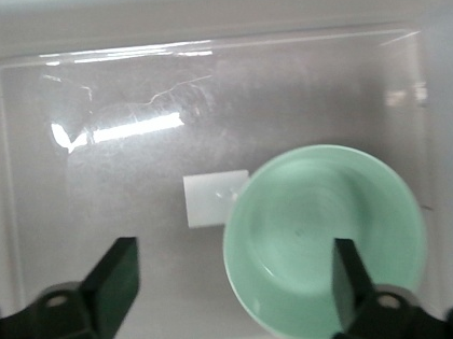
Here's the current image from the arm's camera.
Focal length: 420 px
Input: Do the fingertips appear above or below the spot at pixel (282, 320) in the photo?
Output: above
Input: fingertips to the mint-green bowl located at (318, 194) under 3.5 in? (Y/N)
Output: N
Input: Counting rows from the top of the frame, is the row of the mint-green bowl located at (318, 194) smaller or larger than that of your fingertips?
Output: smaller
